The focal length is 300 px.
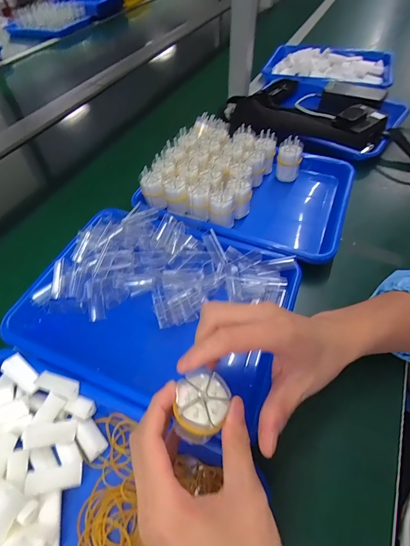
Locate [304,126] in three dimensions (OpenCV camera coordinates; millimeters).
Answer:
(201, -299, 601)

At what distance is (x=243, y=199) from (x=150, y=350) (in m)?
0.258

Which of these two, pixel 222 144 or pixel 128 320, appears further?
pixel 222 144

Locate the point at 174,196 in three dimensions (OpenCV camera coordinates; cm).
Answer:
(-4.8, -12.0, 45.6)

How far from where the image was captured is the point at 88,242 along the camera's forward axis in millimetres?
433

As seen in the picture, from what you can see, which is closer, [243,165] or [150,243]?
[150,243]

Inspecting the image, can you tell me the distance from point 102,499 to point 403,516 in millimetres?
365

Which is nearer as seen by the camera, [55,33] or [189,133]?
[189,133]

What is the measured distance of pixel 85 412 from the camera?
1.007 ft

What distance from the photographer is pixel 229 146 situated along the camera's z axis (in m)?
0.499

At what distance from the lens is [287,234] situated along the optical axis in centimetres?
47.6

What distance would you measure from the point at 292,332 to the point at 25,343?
0.308 meters

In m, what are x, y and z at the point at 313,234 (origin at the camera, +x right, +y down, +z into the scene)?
(0.170, -0.060, 0.471)

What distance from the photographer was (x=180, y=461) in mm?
291

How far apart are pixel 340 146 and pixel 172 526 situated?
24.78 inches

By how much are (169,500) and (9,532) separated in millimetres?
162

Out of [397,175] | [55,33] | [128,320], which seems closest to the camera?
[128,320]

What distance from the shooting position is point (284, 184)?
548 mm

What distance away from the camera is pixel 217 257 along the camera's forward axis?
42.2 cm

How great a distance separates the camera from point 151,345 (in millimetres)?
385

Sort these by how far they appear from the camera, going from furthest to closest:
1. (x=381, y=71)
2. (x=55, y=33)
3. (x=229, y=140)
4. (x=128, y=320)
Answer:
(x=55, y=33) > (x=381, y=71) > (x=229, y=140) > (x=128, y=320)

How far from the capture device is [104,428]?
31.2 cm

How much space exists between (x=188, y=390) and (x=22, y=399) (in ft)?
0.692
